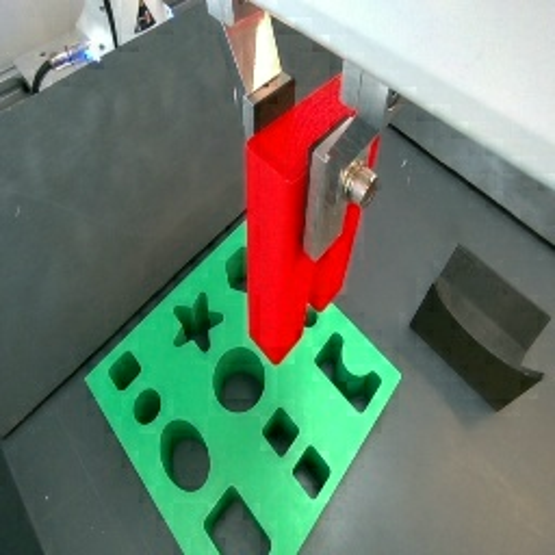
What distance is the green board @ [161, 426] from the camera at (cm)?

32.2 centimeters

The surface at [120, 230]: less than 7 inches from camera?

No

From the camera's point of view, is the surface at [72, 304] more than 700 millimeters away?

No

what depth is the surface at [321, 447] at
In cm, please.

31.7 centimeters

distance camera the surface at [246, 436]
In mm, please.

319 millimeters

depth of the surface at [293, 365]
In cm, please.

35.1 centimeters

